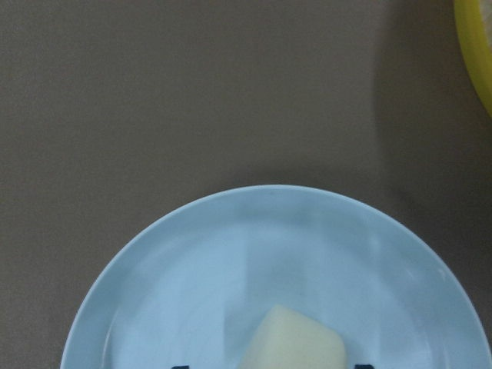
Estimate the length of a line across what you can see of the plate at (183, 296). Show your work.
Physical span ≈ 15.1 cm
Opposite edges: (98, 277), (454, 277)
Span in pixels = 454 - 98 = 356 px
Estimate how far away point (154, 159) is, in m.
0.178
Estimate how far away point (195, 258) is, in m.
0.169
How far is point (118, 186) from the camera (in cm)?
17.8
